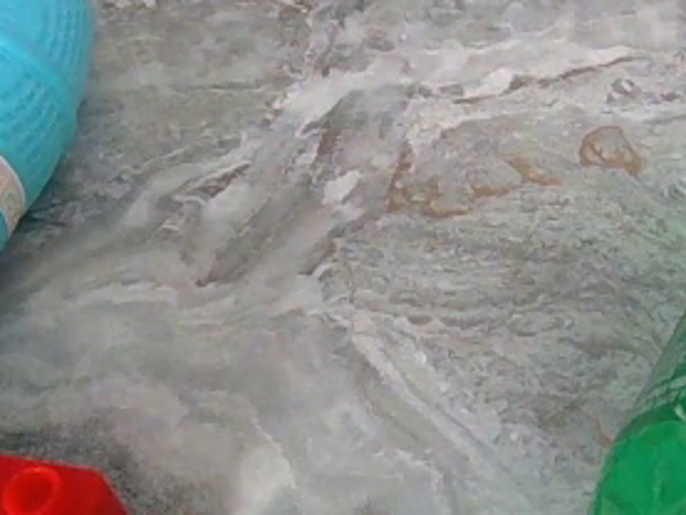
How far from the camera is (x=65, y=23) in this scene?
0.220m

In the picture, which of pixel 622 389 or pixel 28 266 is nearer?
pixel 622 389

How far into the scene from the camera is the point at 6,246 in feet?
0.723

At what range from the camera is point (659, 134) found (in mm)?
220

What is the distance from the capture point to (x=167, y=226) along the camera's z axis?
0.219m

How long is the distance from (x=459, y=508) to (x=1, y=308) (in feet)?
0.351

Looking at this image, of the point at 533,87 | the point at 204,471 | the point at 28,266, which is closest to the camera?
the point at 204,471

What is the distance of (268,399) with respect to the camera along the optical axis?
18.5 centimetres

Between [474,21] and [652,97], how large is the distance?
5.3 centimetres

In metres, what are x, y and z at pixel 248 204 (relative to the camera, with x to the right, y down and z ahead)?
(-0.021, -0.012, 0.220)

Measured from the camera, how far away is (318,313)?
19.7 centimetres

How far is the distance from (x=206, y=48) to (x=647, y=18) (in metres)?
0.115

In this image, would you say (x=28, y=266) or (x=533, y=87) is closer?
(x=28, y=266)

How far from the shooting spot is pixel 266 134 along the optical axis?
0.773 ft

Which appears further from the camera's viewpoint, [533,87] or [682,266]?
[533,87]

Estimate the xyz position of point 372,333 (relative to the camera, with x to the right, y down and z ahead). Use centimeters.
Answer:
(0.6, 1.5, 19.3)

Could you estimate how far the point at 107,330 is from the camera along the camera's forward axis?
0.201m

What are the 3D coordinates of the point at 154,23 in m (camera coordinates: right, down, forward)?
(-0.052, -0.064, 0.271)

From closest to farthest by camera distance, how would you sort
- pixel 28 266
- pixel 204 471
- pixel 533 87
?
pixel 204 471
pixel 28 266
pixel 533 87

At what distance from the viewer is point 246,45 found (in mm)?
260

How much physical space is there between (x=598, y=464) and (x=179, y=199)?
111mm

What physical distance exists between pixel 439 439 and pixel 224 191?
8.2 centimetres

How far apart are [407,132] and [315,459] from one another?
88mm
